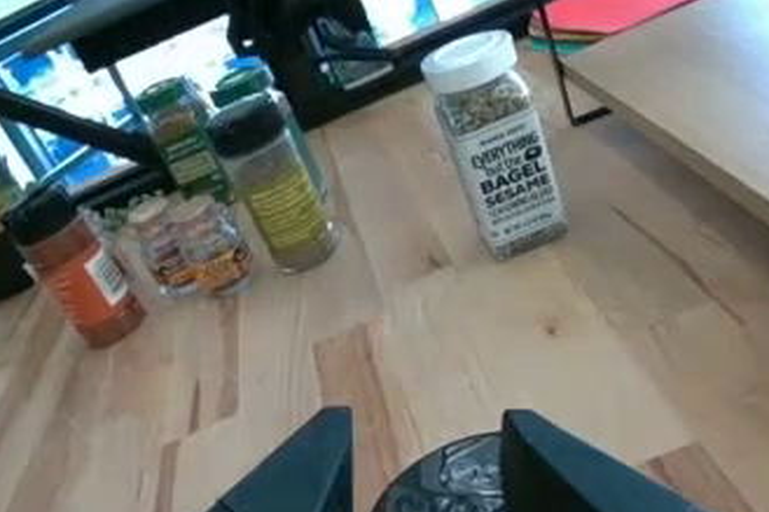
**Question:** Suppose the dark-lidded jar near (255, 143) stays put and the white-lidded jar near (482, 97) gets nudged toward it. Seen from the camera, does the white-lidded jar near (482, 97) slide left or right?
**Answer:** left

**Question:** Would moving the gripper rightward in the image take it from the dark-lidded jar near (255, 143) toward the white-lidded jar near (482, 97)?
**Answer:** yes

